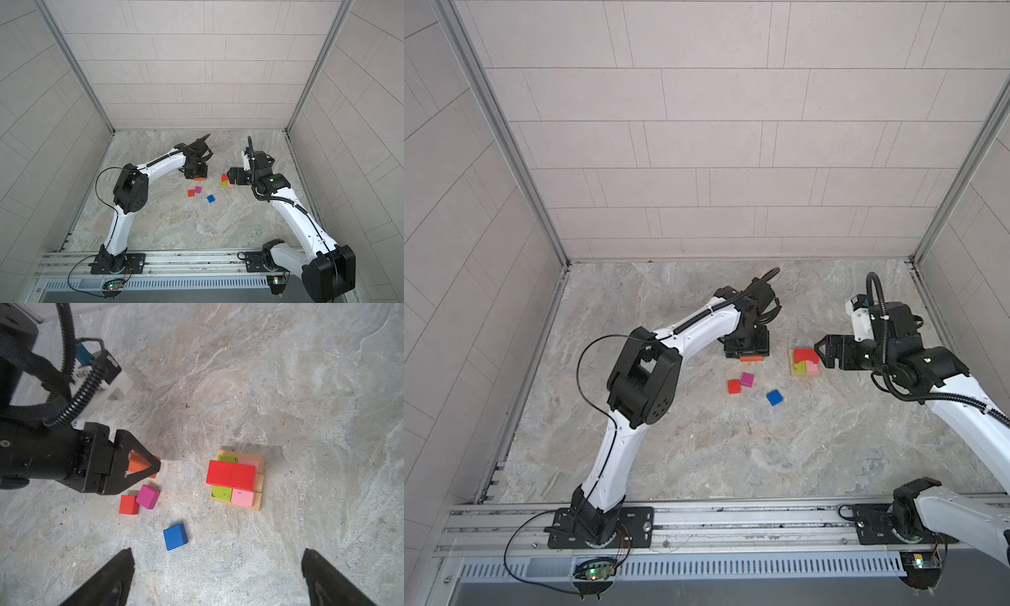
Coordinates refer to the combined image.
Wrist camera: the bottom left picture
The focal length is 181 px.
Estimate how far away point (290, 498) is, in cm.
25.7
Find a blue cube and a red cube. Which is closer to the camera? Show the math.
Blue cube: pixel (175, 536), depth ≈ 28.0 cm
Red cube: pixel (129, 504), depth ≈ 31.6 cm
Depths: 28.0 < 31.6
Answer: blue cube
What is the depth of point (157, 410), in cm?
36.3
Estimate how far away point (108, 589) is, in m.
0.071
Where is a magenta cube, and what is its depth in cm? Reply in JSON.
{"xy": [148, 496], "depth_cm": 30.8}
